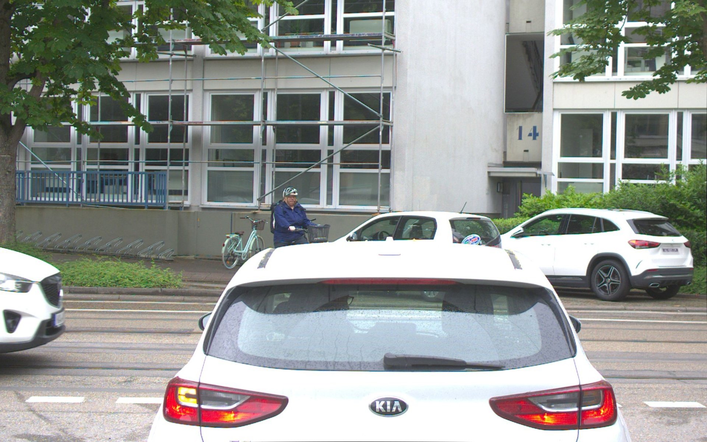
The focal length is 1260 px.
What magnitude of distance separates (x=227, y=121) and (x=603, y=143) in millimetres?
13301

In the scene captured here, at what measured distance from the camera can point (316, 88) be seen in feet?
101

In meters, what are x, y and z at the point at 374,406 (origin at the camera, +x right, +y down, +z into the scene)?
(0.07, 0.60, 4.06)

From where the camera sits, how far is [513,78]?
36571mm

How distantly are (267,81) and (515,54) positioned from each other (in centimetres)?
874

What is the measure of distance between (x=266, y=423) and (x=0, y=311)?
7645 mm

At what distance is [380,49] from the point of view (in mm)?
30154

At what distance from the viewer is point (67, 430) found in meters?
8.95

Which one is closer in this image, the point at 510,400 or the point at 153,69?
the point at 510,400

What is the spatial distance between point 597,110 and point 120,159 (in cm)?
1395

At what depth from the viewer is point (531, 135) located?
3660 centimetres

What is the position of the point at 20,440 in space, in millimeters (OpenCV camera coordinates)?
(-2262, 1521, 8631)

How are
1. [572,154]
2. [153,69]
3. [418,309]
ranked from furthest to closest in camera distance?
[572,154]
[153,69]
[418,309]

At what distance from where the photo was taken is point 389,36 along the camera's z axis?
2928 centimetres

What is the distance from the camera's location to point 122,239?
31016mm

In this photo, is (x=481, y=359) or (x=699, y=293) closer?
(x=481, y=359)

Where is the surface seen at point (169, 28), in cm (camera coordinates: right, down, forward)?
(-390, -402, 2712)

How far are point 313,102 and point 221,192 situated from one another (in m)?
5.01

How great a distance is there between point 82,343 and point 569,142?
2417cm

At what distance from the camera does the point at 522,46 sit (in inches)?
1518

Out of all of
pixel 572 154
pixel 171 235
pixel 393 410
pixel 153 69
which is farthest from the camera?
pixel 572 154

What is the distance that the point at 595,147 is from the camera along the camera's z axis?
125ft

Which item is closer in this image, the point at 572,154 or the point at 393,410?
the point at 393,410
